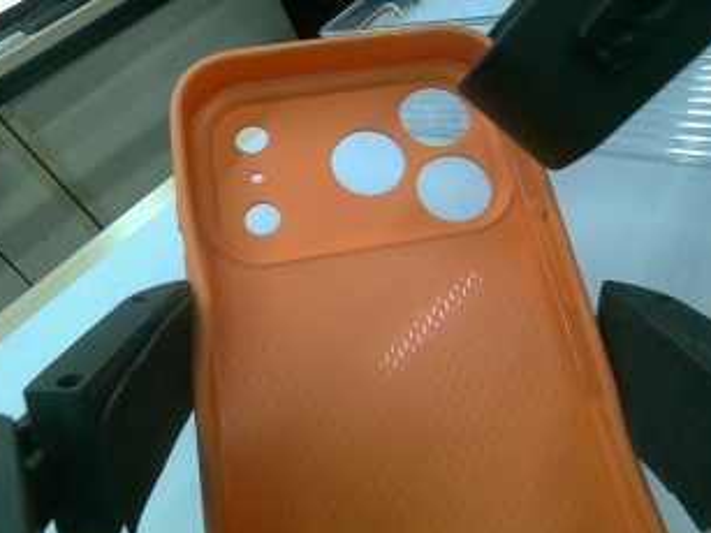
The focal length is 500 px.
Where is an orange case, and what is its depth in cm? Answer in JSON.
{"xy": [411, 427], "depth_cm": 8.5}
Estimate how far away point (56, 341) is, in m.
0.320
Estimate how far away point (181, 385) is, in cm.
8.1
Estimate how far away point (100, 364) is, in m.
0.064
